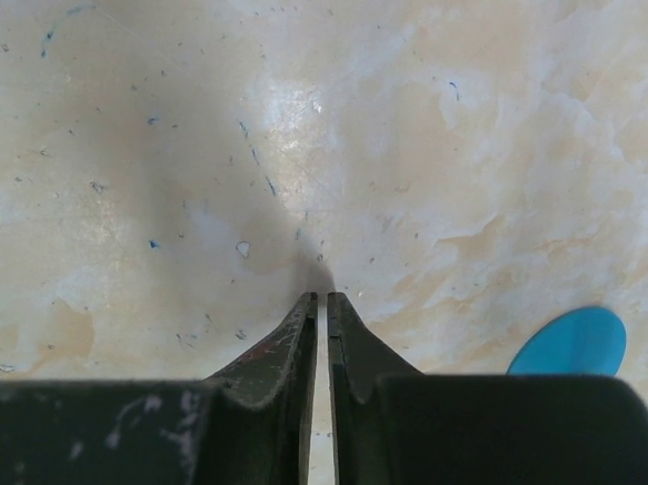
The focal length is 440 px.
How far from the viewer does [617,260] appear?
0.192m

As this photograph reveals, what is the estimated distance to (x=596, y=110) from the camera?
0.511 ft

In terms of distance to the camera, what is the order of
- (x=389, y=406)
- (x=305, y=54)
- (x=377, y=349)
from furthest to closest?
(x=305, y=54)
(x=377, y=349)
(x=389, y=406)

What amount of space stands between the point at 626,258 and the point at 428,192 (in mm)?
114

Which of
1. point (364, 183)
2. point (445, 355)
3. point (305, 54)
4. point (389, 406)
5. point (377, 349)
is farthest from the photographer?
point (445, 355)

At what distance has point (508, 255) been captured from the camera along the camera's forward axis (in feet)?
0.560

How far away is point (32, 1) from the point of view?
0.321 feet

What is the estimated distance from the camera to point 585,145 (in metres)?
0.161

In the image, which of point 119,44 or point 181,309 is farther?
point 181,309

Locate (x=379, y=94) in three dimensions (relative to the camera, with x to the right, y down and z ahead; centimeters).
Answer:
(1.7, -4.4, 13.0)

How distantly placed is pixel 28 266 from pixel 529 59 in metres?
0.164

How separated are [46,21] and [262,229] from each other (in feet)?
0.242

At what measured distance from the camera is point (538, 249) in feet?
0.573

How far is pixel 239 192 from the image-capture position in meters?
0.129

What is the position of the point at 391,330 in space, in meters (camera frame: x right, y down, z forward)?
(0.026, 0.034, 0.168)

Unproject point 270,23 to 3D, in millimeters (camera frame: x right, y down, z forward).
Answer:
(-14, -57, 114)

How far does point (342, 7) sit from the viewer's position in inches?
4.61

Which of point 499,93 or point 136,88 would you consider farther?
point 499,93

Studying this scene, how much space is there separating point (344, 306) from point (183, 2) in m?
0.090

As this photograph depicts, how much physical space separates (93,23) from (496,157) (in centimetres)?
12.6

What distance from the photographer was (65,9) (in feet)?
0.328

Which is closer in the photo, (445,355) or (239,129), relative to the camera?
(239,129)

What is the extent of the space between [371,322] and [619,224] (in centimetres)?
11.8
